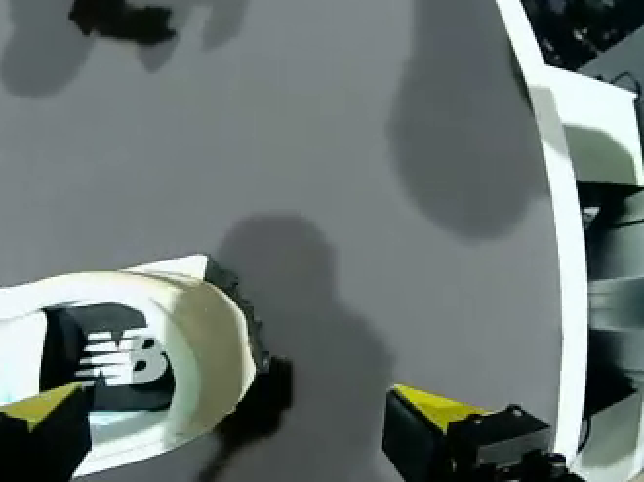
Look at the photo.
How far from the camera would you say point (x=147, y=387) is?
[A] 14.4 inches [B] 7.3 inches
B

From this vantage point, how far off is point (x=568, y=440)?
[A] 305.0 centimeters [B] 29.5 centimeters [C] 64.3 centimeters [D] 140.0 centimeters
B

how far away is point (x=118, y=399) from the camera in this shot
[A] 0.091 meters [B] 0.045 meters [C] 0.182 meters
C

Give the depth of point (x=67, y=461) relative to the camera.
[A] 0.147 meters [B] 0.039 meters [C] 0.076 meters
C

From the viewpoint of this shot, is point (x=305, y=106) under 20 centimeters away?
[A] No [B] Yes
A

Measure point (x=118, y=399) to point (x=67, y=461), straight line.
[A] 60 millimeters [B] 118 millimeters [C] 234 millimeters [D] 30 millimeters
B

